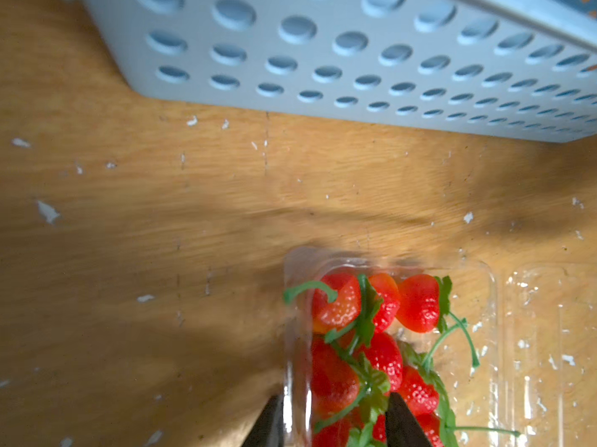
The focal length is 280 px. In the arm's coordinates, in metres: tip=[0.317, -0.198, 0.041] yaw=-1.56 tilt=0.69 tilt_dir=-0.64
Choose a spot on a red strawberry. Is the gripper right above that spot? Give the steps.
Red strawberry: pixel (419, 312)
Where the gripper would land: (297, 376)
Error right in the picture ≈ 0.052 m
Error up in the picture ≈ 0.023 m
Picture right, in the arm's axes = (cos(yaw), sin(yaw)) = (cos(-1.56), sin(-1.56)) = (0.011, -1.000)
Picture up, in the arm's axes = (-sin(yaw), cos(yaw)) = (1.000, 0.011)
Move = error right × picture right + error up × picture up = 0.052 × (0.011, -1.000) + 0.023 × (1.000, 0.011) = (0.024, -0.052) m
New position = tip + move = (0.317, -0.198) + (0.024, -0.052) = (0.341, -0.250) m
Length of the move = √(0.024² + (-0.052)²) = 0.057 m
Lined up (within 0.02 m)? 0.057 ≥ 0.02, so no
